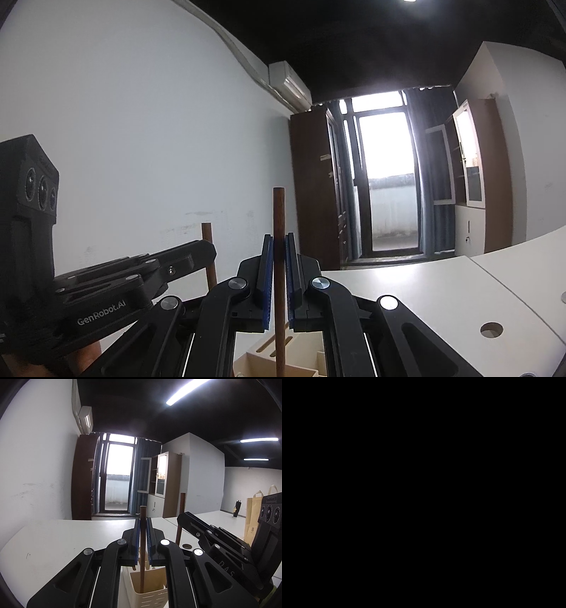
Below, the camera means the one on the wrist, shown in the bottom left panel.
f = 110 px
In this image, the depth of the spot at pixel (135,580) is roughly 16 cm.
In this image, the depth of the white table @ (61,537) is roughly 43 cm.
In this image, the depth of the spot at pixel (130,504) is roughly 329 cm.
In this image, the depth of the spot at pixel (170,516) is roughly 247 cm.
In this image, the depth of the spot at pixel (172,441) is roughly 269 cm.
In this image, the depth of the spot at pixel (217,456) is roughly 245 cm.
